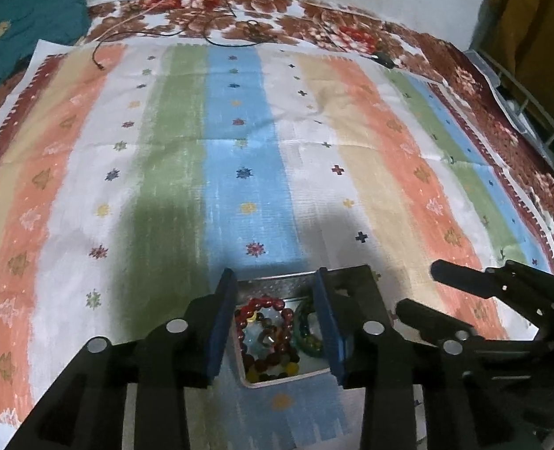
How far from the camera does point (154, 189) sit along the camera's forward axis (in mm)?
323

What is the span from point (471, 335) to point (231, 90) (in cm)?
51.9

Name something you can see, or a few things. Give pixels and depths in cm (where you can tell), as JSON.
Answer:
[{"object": "mustard garment", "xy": [548, 17]}, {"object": "striped cloth", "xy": [226, 140], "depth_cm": 39.6}, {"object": "teal garment", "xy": [36, 21]}, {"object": "red bead bracelet", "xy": [265, 302]}, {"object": "floral blanket", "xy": [270, 15], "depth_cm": 69.8}, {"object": "green bead bracelet", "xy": [307, 337]}]

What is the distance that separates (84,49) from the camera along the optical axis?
18.59 inches

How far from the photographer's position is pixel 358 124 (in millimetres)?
488

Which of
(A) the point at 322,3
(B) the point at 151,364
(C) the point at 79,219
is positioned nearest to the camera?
(B) the point at 151,364

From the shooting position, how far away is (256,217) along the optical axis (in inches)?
13.38

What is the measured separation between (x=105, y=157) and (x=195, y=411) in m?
0.349

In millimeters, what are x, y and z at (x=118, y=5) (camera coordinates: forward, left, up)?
(569, 544, 739)

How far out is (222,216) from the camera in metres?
0.329

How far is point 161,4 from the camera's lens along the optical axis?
0.612 metres

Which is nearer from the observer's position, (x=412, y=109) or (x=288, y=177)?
(x=288, y=177)

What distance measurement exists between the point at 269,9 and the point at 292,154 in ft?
2.273

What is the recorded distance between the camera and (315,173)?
1.298ft

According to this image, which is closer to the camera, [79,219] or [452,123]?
[79,219]

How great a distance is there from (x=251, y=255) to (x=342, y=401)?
0.630 ft

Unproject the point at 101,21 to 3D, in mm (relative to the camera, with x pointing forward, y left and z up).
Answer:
(536, 557, 634)

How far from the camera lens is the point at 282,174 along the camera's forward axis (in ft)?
1.255
